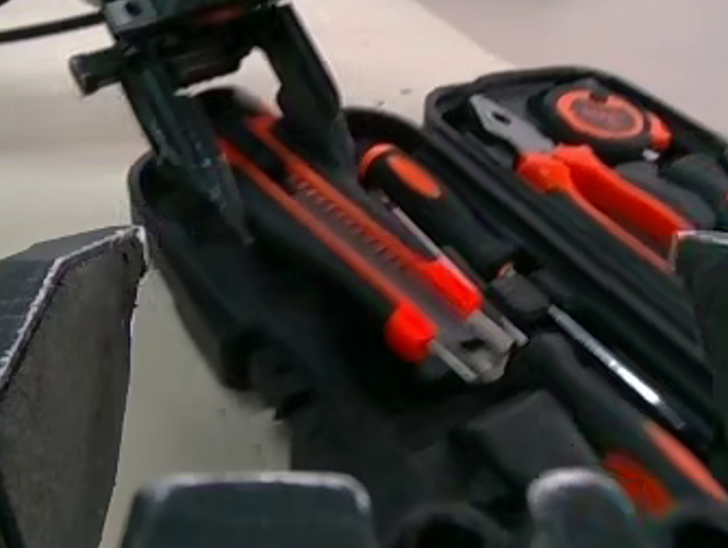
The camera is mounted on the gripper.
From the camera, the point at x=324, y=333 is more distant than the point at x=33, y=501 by 7.9 inches.
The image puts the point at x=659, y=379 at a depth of 11.2 inches.
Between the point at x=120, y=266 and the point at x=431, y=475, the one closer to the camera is the point at x=120, y=266.
